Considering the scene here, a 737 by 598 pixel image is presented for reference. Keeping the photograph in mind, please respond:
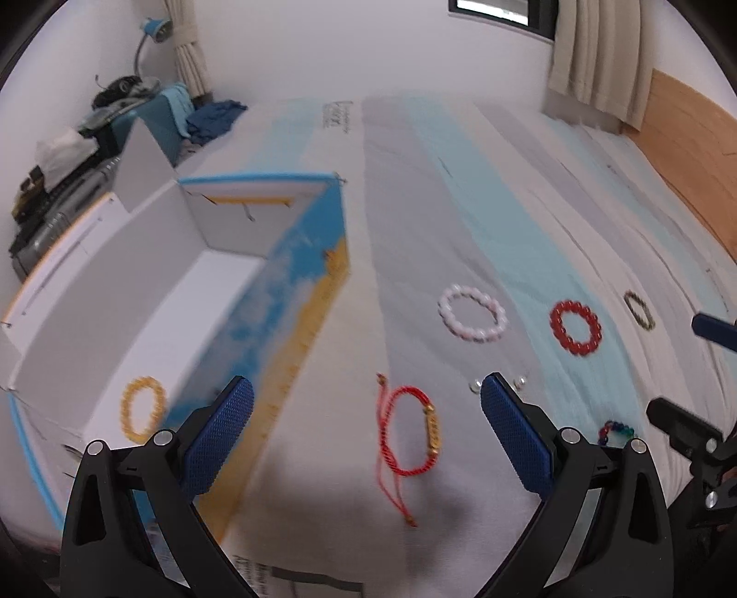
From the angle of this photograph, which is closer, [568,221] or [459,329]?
[459,329]

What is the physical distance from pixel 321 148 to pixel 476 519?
2.434 ft

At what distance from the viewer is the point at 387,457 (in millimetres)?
191

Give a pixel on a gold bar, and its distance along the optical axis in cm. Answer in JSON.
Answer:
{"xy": [433, 431], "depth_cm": 20.2}

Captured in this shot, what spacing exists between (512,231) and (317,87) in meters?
0.970

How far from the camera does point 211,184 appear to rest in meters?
0.270

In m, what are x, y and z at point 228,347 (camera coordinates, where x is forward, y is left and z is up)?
(0.139, 0.074, -0.024)

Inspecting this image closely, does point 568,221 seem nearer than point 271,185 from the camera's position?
No

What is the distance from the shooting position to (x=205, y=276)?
327 mm

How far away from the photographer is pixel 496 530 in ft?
0.484

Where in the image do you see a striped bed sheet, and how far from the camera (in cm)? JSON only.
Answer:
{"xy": [461, 193], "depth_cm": 45.9}

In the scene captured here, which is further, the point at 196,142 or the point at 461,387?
the point at 196,142

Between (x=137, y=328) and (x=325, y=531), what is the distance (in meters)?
0.307

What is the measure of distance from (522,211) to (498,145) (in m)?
0.375

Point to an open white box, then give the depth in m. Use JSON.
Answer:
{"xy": [152, 322], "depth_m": 0.282}

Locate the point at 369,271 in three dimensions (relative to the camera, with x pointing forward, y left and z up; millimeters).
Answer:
(325, -4, 36)

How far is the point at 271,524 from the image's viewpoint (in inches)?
6.08

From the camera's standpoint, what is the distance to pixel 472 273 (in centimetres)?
32.3

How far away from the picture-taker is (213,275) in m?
0.328

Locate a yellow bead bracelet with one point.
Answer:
(142, 407)

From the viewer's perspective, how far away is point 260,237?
315mm
